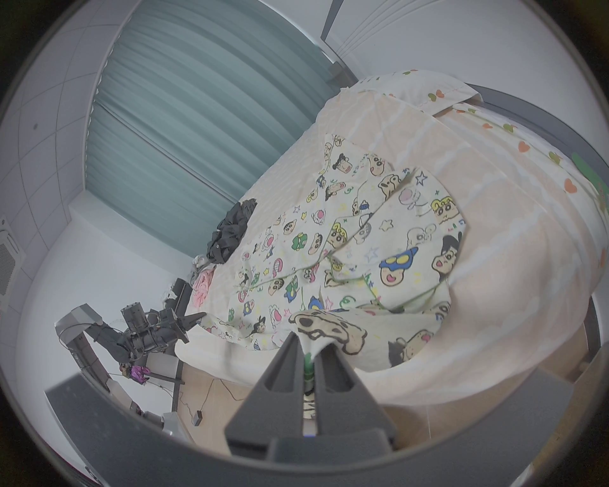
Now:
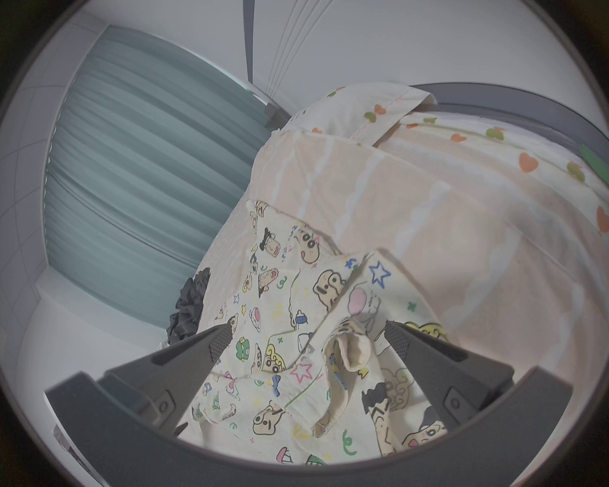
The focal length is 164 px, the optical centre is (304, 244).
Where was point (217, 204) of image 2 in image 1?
[267, 146]
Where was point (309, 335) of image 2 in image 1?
[370, 214]
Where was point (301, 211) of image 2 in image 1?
[372, 146]
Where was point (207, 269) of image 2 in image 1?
[253, 199]
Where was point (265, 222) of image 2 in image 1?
[341, 149]
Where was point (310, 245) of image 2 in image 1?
[378, 164]
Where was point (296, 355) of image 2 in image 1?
[357, 229]
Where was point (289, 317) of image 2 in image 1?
[351, 210]
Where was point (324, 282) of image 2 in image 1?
[386, 180]
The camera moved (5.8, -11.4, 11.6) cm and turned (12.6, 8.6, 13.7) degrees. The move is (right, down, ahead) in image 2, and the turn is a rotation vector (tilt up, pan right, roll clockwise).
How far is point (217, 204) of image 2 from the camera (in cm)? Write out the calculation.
Match in image 1: (267, 146)
Lens distortion: too large to triangulate
Depth by eye ~ 140.1 cm
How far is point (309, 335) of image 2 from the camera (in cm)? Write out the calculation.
Match in image 1: (370, 214)
Lens distortion: too large to triangulate
Depth by eye ~ 17.3 cm
